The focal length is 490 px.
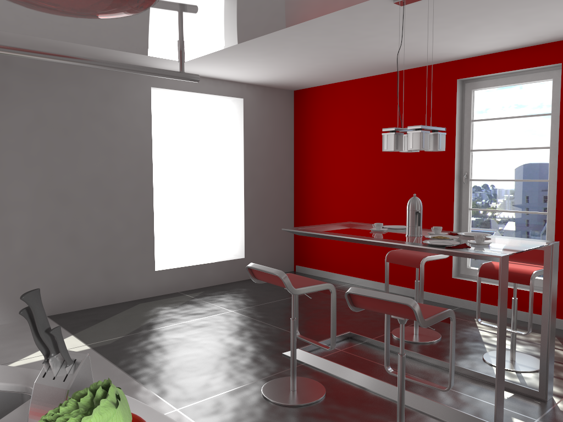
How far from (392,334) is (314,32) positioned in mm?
2684

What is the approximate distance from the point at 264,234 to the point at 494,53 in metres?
3.56

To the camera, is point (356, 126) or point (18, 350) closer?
point (18, 350)

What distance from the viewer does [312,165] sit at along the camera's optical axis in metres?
6.74

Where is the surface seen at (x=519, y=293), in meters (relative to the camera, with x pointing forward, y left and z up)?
(4.72, -2.31, -0.80)

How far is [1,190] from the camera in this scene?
4.57 metres

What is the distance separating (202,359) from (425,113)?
139 inches

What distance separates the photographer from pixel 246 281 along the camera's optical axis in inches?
255

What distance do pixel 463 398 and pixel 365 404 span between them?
0.64 meters

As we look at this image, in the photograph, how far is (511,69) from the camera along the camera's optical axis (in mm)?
4671

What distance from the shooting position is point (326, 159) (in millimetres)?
6534

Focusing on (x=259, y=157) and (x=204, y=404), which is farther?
(x=259, y=157)

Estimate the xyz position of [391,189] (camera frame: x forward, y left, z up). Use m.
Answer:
(5.78, -1.30, 0.25)

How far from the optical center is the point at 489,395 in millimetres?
3135

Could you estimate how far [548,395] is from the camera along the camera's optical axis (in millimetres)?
3055

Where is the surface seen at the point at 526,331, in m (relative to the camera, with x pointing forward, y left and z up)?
(4.39, -2.21, -1.09)

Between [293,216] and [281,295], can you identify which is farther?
[293,216]

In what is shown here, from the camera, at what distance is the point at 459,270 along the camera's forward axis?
5.32m

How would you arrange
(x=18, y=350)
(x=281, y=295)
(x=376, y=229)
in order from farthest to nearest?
(x=281, y=295)
(x=18, y=350)
(x=376, y=229)

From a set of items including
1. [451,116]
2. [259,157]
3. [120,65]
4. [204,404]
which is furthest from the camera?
[259,157]

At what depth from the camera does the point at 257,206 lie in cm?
662

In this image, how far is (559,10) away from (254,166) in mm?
3935

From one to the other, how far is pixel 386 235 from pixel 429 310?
3.17 ft
